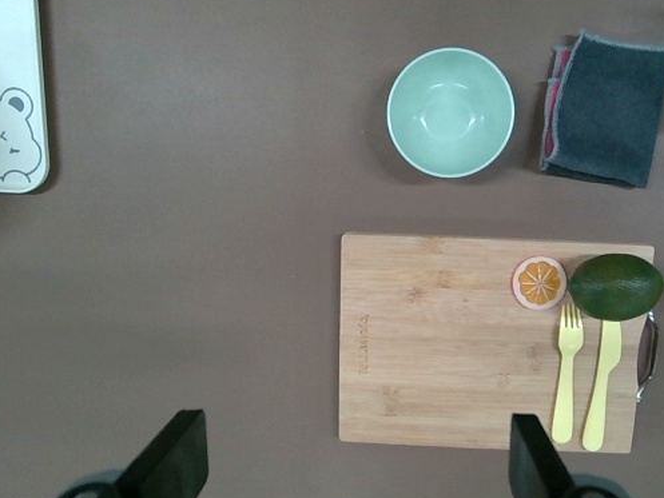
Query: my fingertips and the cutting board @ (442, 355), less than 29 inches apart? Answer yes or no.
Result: Yes
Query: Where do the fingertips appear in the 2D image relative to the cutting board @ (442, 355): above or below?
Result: Below
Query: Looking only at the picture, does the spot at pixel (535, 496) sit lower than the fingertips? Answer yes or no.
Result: Yes
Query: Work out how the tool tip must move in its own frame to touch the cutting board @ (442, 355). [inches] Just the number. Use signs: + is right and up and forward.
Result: [2.5, -4.5, 15.3]
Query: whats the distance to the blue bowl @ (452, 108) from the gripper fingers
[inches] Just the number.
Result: 16.1
